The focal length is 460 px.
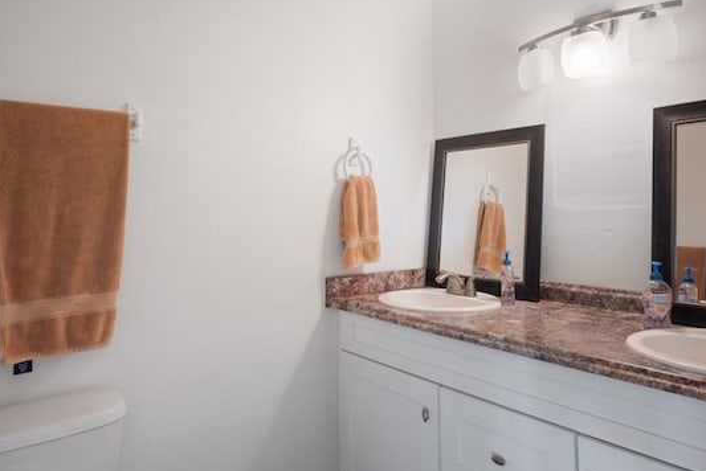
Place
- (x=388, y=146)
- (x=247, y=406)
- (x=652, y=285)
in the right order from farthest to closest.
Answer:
(x=388, y=146), (x=247, y=406), (x=652, y=285)

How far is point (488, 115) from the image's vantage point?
2021mm

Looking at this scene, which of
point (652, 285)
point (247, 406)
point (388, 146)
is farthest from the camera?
point (388, 146)

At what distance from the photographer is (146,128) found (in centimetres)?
150

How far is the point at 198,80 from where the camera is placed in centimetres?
159

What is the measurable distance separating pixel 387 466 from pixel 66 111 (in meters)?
1.56

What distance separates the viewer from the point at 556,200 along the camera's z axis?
1789 mm

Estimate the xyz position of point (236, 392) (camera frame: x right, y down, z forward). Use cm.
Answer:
(-42, 57, 169)

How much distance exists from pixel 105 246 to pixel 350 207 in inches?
35.4

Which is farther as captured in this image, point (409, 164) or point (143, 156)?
point (409, 164)

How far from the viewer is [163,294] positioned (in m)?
1.54

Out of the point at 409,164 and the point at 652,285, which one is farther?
the point at 409,164

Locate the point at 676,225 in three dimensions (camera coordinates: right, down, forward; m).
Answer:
(1.03, -0.03, 1.44)

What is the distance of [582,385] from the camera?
1104 mm

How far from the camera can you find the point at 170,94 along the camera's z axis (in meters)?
1.54

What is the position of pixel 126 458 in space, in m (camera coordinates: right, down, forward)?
(-0.72, 0.71, 1.48)

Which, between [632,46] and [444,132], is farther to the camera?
[444,132]

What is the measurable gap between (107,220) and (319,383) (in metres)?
1.03

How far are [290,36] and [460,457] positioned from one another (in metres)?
1.62

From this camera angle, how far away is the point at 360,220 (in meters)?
1.92

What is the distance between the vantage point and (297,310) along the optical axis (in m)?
1.84

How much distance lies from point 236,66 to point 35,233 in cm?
86

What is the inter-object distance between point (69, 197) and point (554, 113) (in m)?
1.71
